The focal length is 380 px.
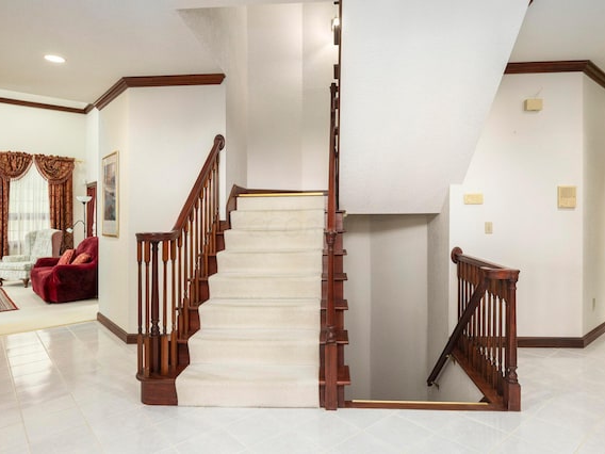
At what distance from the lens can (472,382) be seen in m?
2.95

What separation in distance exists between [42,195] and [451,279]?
330 inches

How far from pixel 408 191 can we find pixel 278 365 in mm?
2094

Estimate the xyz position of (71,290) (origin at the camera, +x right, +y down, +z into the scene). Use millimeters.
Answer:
(-3533, 973, 5901)

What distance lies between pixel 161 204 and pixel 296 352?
2.25 metres

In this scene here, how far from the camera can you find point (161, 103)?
398 centimetres

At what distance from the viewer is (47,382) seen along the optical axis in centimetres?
296

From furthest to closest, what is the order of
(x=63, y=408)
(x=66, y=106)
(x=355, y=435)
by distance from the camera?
(x=66, y=106)
(x=63, y=408)
(x=355, y=435)

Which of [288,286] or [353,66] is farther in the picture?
[288,286]

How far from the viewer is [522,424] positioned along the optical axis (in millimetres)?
2228

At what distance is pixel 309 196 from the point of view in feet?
14.0

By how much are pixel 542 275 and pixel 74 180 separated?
910 cm

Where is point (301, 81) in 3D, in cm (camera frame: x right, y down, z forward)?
(0, -211, 548)

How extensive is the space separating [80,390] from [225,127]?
2612mm

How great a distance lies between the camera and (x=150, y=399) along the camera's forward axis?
254 cm

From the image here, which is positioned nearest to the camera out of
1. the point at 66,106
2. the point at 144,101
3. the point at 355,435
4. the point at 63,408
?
the point at 355,435

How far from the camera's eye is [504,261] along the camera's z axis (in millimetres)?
3791

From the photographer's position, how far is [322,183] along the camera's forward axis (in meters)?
5.47

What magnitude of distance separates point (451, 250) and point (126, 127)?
3600 millimetres

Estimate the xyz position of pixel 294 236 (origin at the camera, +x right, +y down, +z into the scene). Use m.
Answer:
(-0.07, 0.09, 3.69)

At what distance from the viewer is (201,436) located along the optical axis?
7.08 feet

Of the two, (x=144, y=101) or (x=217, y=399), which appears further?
(x=144, y=101)

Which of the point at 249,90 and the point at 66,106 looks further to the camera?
the point at 66,106
